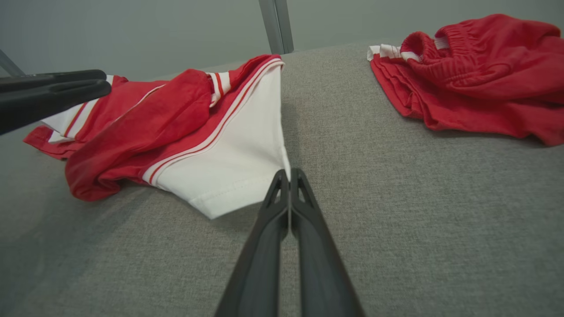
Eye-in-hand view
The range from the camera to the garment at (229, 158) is 16.8 cm.
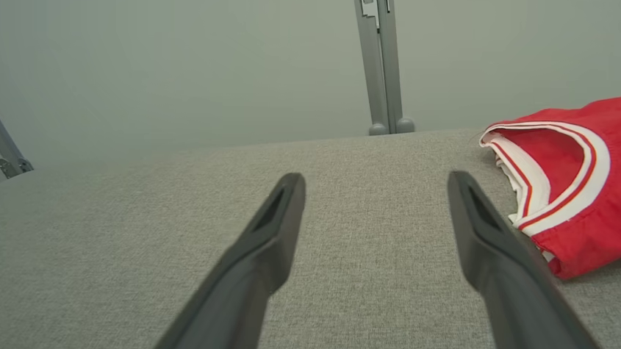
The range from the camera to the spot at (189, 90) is 70.3 cm.
